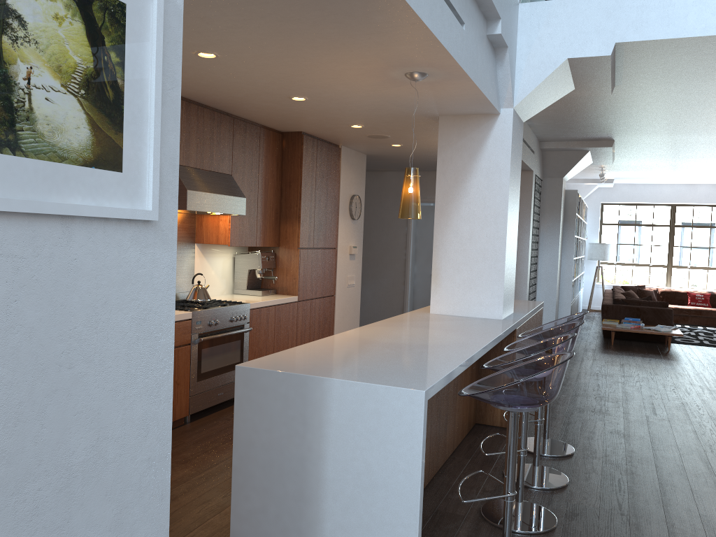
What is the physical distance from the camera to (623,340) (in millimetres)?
10013

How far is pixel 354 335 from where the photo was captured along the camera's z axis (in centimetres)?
386

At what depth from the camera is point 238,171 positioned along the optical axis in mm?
5532

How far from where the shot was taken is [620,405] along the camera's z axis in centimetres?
583

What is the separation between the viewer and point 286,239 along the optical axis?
20.5 ft

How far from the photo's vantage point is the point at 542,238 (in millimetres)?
9844

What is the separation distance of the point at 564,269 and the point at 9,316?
10.2 m

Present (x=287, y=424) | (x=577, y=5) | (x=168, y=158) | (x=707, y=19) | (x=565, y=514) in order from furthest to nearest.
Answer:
1. (x=577, y=5)
2. (x=707, y=19)
3. (x=565, y=514)
4. (x=287, y=424)
5. (x=168, y=158)

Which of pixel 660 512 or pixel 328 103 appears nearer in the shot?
pixel 660 512

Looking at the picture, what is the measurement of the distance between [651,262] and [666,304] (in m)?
4.97

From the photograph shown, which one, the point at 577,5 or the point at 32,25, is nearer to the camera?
the point at 32,25

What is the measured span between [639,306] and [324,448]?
8719mm

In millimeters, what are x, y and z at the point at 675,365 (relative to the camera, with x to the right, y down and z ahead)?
(4094, 1248, 7988)

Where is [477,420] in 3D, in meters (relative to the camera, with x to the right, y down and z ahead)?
(0.97, 1.23, 5.01)

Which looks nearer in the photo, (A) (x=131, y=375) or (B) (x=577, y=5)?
(A) (x=131, y=375)

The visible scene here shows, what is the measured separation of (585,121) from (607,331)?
4089 millimetres

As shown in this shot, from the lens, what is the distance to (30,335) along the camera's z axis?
104cm

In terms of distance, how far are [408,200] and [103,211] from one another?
2844 mm

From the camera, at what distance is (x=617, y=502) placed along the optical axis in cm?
359

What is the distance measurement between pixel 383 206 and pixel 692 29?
5.51m

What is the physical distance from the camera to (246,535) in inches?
112

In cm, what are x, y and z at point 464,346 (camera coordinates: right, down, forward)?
(62, 45, 361)

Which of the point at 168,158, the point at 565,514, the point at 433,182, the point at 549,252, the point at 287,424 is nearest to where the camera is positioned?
the point at 168,158
